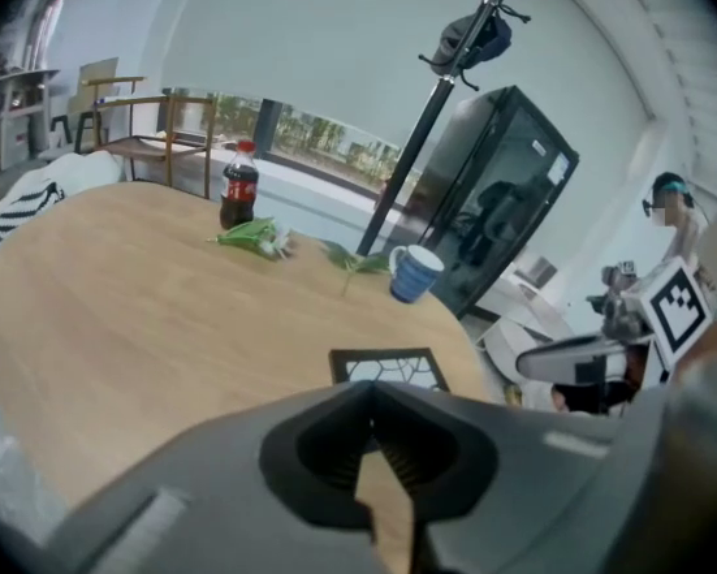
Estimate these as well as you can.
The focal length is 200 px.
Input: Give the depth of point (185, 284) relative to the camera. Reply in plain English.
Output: Point (185, 284) appears at a camera distance of 19.7 cm.
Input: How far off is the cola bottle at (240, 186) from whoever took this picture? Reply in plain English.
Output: The z-distance from the camera to the cola bottle at (240, 186) is 25.1 cm.
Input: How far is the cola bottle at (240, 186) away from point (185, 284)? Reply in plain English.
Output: The straight-line distance between the cola bottle at (240, 186) and point (185, 284) is 16.1 cm.
